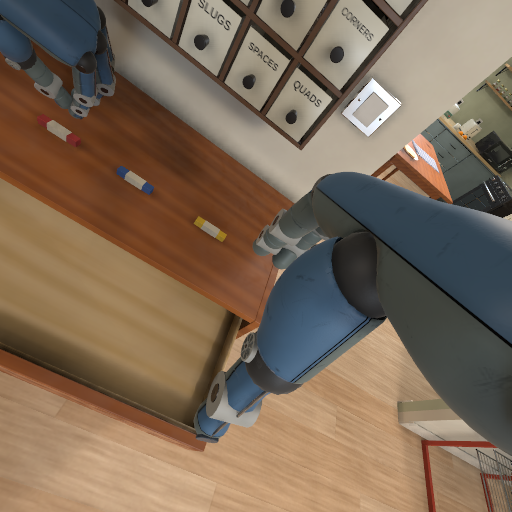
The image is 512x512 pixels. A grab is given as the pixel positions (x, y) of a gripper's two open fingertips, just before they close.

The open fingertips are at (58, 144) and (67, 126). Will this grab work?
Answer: Yes

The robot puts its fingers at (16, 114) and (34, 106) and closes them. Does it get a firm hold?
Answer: No

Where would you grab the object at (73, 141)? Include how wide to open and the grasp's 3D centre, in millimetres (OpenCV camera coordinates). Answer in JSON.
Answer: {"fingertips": [[34, 116], [82, 148]], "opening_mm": 89, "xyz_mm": [-357, -224, 493]}

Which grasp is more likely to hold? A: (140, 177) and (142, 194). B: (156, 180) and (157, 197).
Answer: A

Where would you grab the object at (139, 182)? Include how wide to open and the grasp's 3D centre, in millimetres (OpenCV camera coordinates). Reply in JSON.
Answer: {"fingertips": [[116, 184], [153, 181]], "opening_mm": 73, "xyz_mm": [-233, -143, 529]}

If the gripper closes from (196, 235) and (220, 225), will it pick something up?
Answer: Yes

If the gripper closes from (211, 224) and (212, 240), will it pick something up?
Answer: Yes

